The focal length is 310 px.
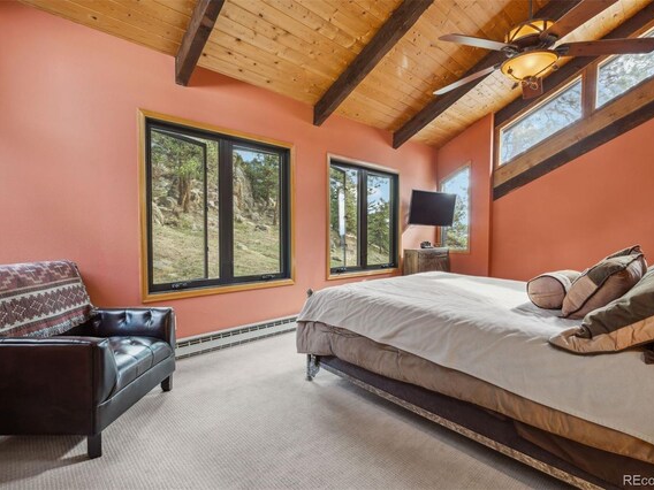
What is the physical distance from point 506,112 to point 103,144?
17.8ft

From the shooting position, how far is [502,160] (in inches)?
196

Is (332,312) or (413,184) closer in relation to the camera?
(332,312)

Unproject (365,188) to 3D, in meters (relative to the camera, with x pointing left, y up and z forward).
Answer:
(-0.61, 0.90, 4.85)

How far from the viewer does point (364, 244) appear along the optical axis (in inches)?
191

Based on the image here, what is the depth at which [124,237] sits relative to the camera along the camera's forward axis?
2.75 metres

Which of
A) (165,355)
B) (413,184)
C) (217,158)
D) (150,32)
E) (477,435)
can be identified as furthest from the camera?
(413,184)

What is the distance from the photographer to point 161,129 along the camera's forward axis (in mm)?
3033

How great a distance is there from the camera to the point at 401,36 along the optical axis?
122 inches

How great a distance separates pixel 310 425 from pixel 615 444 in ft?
4.80

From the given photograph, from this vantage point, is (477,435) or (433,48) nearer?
(477,435)

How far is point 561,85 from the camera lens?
4.30 m

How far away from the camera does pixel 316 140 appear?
4103mm

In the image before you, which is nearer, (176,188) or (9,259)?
(9,259)

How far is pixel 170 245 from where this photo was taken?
10.3ft

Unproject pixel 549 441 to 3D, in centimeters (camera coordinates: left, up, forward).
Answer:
(-95, -84, 131)

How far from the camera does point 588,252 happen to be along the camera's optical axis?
4023mm

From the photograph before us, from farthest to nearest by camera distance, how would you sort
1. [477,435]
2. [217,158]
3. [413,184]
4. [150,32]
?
1. [413,184]
2. [217,158]
3. [150,32]
4. [477,435]

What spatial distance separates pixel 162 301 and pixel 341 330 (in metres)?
1.85

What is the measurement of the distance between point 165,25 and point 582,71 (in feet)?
16.5

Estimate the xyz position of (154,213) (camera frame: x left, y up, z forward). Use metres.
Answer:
(1.68, 0.31, 3.03)

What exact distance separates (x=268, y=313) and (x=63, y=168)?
92.5 inches

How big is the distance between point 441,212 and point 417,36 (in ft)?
8.57
